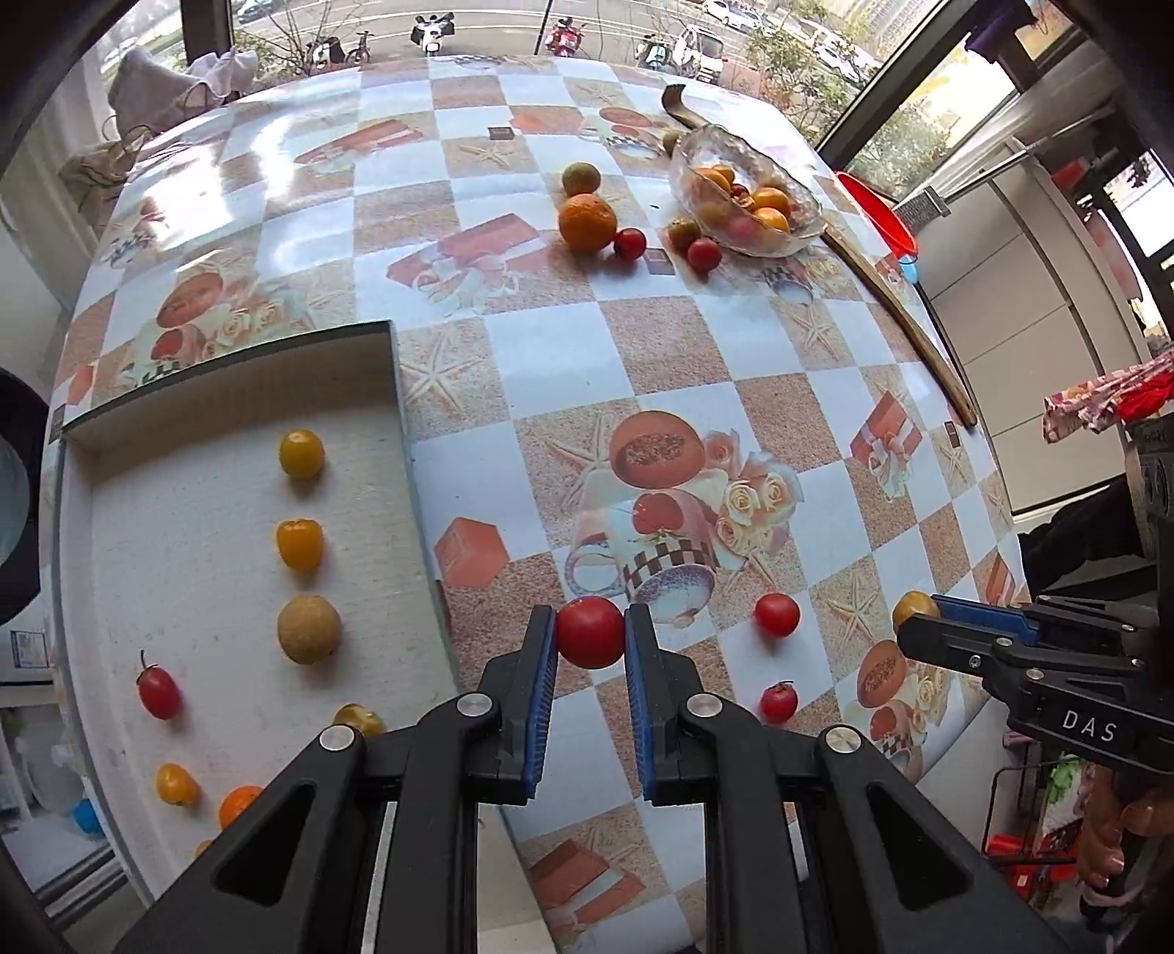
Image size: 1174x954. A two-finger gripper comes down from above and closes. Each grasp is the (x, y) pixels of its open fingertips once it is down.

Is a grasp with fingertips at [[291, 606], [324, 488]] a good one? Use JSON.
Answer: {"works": false, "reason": "blocked"}

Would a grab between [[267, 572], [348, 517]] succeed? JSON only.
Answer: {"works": true}

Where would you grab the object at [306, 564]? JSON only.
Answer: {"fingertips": [[255, 539], [362, 554]]}

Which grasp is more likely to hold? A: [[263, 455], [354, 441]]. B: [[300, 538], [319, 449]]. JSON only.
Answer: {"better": "A", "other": "finger_hits_object"}

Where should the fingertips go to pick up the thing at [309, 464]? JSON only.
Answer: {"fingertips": [[274, 495], [340, 427]]}

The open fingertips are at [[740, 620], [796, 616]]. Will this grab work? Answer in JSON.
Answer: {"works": true}

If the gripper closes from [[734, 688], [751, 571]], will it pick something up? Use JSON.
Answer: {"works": false, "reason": "slips"}

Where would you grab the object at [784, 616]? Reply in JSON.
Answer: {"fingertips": [[768, 574], [769, 658]]}

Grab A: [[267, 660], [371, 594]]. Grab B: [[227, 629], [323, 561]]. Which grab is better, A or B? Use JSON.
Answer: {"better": "A", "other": "slips"}

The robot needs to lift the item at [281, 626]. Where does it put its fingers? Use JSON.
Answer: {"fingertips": [[316, 571], [323, 687]]}

